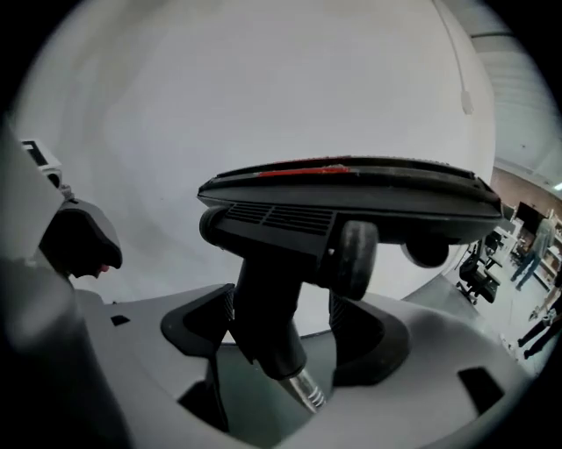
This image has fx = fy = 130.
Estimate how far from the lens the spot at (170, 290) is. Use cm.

Estimated at 30.8 centimetres.

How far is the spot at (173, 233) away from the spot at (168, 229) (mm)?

About 15 millimetres, straight-line.

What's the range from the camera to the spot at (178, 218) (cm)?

Estimated at 23.6 centimetres.

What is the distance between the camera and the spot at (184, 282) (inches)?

Approximately 12.0 inches.

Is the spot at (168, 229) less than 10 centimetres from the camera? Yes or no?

No.

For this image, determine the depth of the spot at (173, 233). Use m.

I'd say 0.246 metres.

